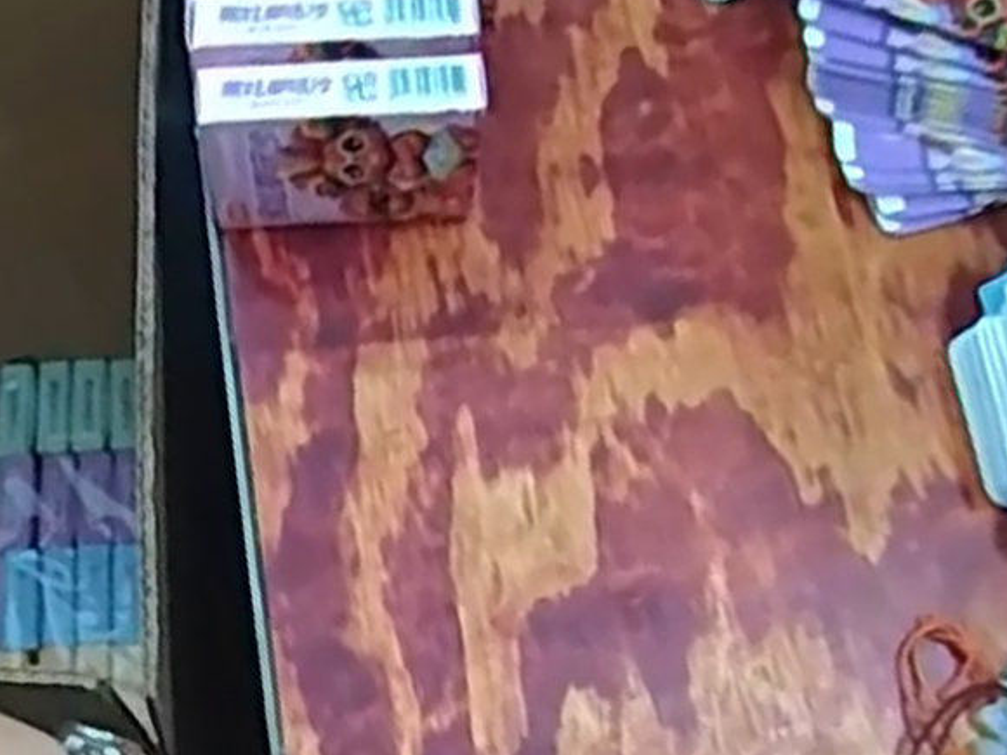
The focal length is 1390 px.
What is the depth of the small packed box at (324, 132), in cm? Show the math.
Edge pixels: (195, 128), (487, 112)
Physical span ~ 9.9 cm
Span in pixels = sqrt((487 - 195)**2 + (128 - 112)**2) = 292 px
Depth = focal length * physical span / span in pixels = 1390 * 9.9 / 292 = 47.1 cm
